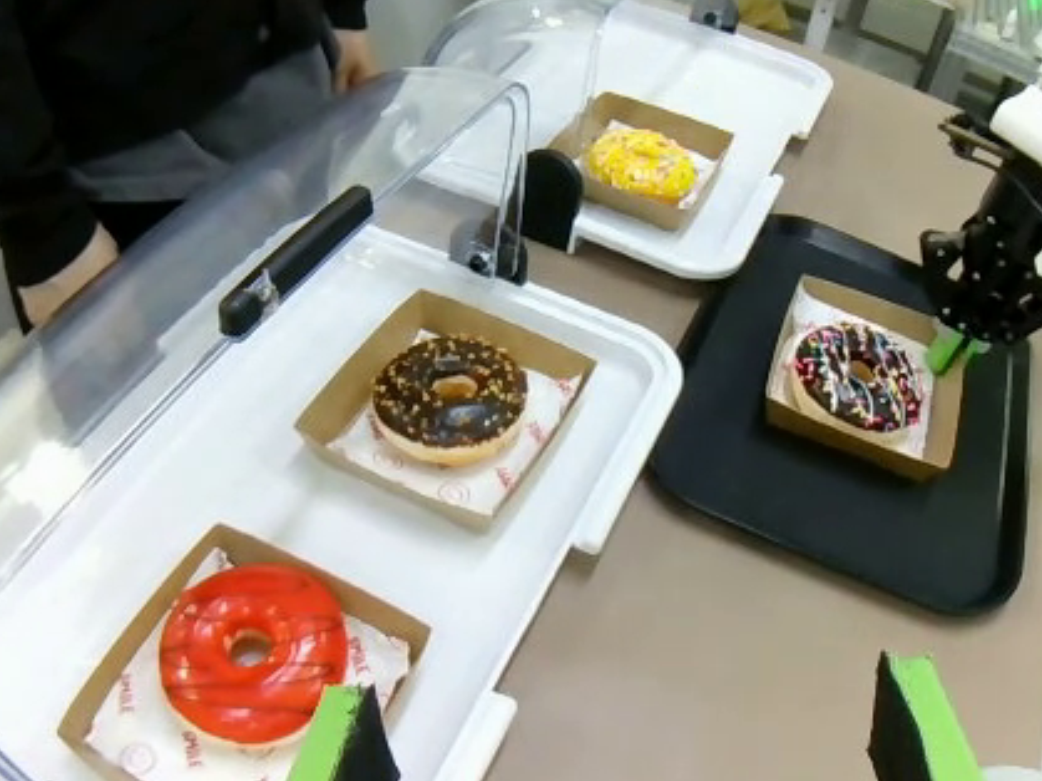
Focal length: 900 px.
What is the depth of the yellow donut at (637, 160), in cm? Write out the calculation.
True span: about 9.0 cm
Edge pixels: (591, 149), (695, 175)
Span in the image = sqrt((695 - 591)^2 + (175 - 149)^2) = 107 px
Depth = focal length * true span / span in the image = 900 * 9.0 / 107 = 75.7 cm
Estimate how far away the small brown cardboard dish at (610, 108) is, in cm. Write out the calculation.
True span: about 14.0 cm
Edge pixels: (562, 129), (711, 186)
Span in the image = sqrt((711 - 562)^2 + (186 - 129)^2) = 160 px
Depth = focal length * true span / span in the image = 900 * 14.0 / 160 = 78.8 cm
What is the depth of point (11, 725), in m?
0.38
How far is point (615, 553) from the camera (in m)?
0.52
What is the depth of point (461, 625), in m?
0.47
